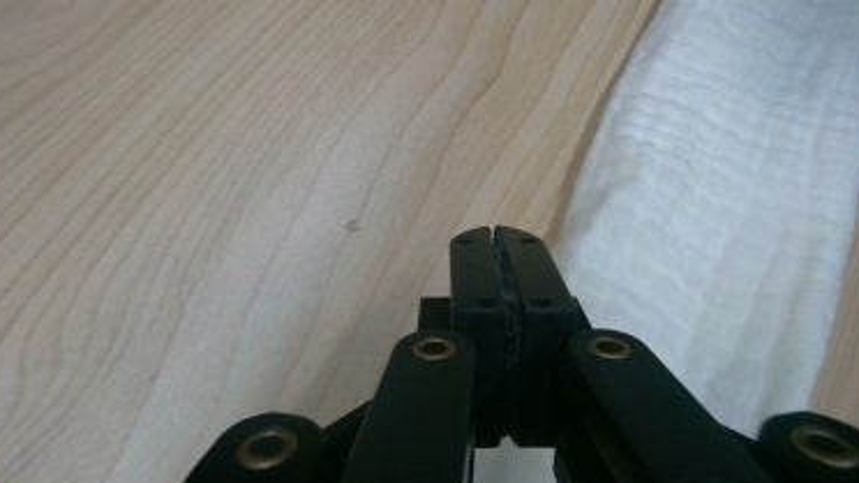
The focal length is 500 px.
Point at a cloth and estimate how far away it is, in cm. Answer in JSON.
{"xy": [716, 183], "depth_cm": 15.5}
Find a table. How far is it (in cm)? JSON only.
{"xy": [199, 174], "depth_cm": 14.1}
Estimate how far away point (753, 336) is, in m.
0.14
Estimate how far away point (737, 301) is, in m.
0.14
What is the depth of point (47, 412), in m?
0.12
